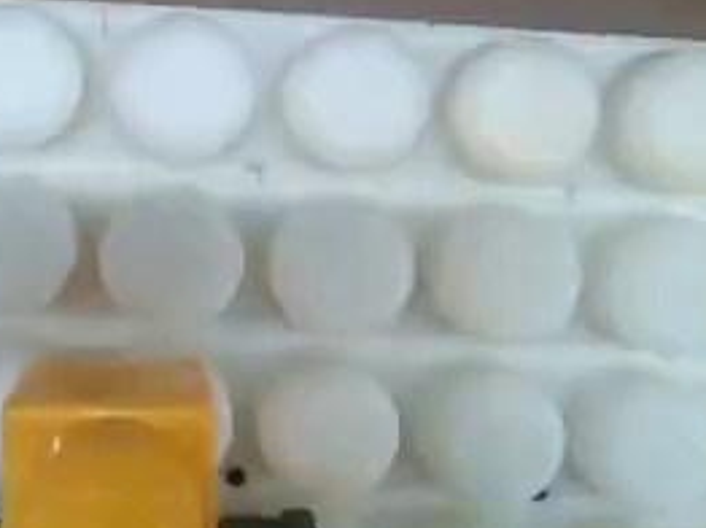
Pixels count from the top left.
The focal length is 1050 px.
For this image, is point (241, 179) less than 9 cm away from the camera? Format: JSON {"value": false}
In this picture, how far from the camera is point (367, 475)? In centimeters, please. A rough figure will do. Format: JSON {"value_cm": 20}
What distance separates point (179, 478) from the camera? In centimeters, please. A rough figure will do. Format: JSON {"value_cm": 12}
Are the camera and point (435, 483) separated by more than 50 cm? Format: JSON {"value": false}
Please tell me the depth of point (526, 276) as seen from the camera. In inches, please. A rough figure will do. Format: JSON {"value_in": 8}
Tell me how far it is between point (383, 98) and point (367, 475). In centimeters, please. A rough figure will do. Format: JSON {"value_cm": 7}
